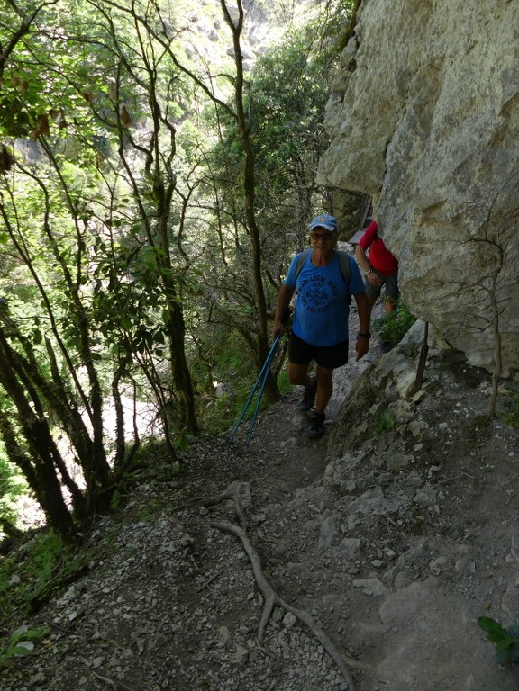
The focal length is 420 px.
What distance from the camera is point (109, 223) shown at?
3281 mm

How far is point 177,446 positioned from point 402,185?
3265 millimetres

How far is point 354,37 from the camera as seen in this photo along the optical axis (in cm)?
458

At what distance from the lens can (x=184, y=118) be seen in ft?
115

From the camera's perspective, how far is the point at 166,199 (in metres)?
4.06

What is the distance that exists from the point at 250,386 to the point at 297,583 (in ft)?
15.1

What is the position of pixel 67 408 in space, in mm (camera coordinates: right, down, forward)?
(-1579, 521, 3484)

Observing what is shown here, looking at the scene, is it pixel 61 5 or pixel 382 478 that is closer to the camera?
pixel 382 478

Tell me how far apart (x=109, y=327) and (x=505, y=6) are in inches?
135

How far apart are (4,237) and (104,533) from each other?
2444mm

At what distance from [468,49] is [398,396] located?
2694 mm

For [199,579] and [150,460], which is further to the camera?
[150,460]

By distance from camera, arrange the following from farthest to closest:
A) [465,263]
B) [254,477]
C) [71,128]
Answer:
1. [71,128]
2. [254,477]
3. [465,263]

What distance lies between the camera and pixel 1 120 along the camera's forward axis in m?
3.09

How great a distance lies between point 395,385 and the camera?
3924 millimetres

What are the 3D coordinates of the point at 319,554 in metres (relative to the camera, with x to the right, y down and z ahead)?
(0.41, 1.44, 2.92)

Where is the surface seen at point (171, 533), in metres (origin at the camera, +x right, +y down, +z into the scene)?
(-0.65, 1.39, 3.12)

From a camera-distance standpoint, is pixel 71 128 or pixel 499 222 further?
pixel 71 128

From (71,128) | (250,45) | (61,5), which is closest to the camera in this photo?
(71,128)

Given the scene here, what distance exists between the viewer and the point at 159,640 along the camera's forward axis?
2439mm

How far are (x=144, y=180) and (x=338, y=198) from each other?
8.46 meters

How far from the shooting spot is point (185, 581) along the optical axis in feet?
9.23

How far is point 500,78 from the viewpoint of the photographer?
2.74 m
